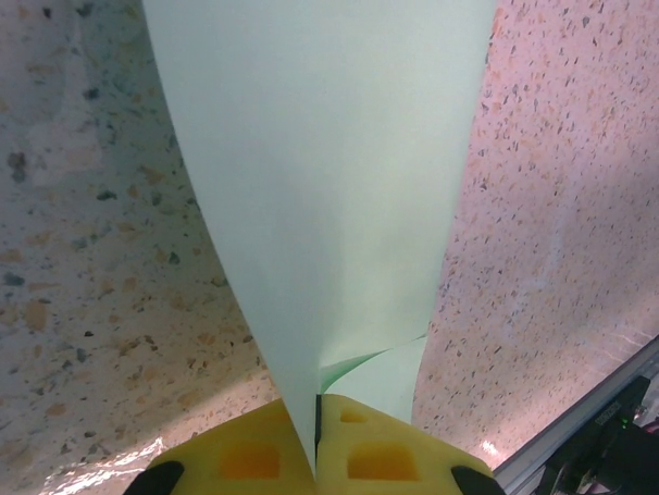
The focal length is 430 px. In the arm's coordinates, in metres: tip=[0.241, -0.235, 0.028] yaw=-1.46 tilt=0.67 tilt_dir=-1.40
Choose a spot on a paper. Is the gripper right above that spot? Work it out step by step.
Paper: at (322, 114)
Where the gripper would land: (269, 371)
Gap right in the picture ≈ 0.017 m
Gap up in the picture ≈ 0.061 m
Picture right, in the arm's axes = (cos(yaw), sin(yaw)) = (cos(-1.46), sin(-1.46)) = (0.111, -0.994)
Picture up, in the arm's axes = (-sin(yaw), cos(yaw)) = (0.994, 0.111)
Move = gap right · picture right + gap up · picture up = 0.017 · (0.111, -0.994) + 0.061 · (0.994, 0.111) = (0.063, -0.010) m
New position = tip + move = (0.241, -0.235) + (0.063, -0.010) = (0.304, -0.245) m
Distance to move = √(0.063² + (-0.010)²) = 0.064 m
Lined up (within 0.02 m)? 0.064 ≥ 0.02, so no
